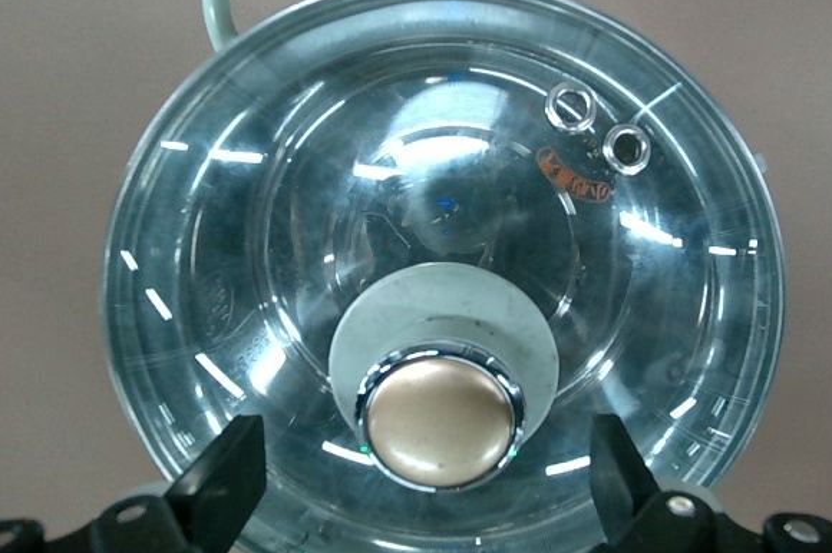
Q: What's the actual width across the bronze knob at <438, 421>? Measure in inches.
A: 1.6 in.
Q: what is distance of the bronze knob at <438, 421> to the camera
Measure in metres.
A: 0.143 m.
